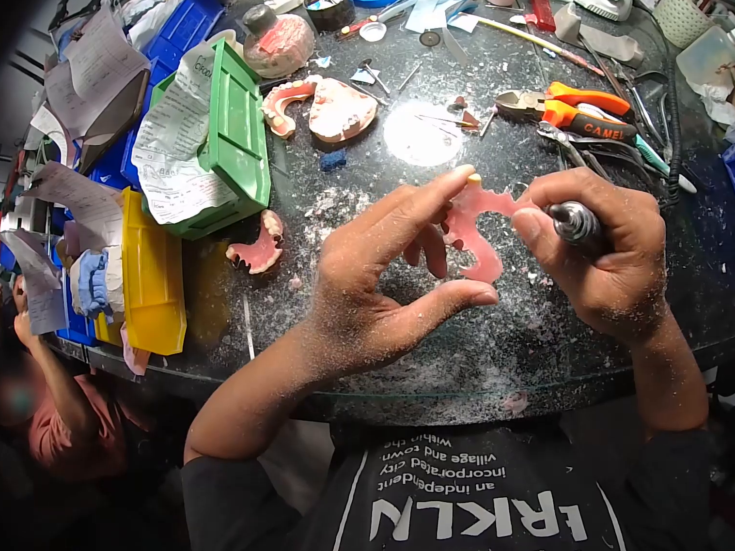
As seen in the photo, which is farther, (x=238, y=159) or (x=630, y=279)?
(x=238, y=159)

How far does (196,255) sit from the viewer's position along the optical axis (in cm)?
28.6

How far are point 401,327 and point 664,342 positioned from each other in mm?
173

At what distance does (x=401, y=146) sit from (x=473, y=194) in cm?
50.0

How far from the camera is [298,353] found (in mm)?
183

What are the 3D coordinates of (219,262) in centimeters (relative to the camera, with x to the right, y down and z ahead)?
(-15.3, -1.3, 28.1)

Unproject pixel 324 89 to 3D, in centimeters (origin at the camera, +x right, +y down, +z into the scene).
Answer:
(-4.3, -16.7, 22.9)

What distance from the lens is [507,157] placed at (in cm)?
22.4

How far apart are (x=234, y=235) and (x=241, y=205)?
0.054m

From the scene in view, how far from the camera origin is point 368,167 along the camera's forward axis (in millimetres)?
249

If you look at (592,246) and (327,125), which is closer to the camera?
(592,246)

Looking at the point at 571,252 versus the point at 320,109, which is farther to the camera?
the point at 320,109

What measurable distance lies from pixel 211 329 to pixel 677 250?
0.513 metres

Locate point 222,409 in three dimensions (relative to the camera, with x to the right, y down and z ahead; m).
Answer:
(-0.127, 0.111, 0.213)

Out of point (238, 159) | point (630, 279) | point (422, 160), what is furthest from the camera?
point (422, 160)

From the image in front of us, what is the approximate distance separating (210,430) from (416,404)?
19.3 cm

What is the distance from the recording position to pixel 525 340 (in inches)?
8.90

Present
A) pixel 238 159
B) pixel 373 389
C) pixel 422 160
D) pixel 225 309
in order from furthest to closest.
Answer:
1. pixel 422 160
2. pixel 225 309
3. pixel 373 389
4. pixel 238 159

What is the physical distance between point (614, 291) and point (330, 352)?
154mm

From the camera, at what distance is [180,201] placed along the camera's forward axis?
215mm

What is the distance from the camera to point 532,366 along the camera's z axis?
22.5cm

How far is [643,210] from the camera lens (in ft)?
0.287

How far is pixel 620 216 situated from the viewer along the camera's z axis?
0.308ft
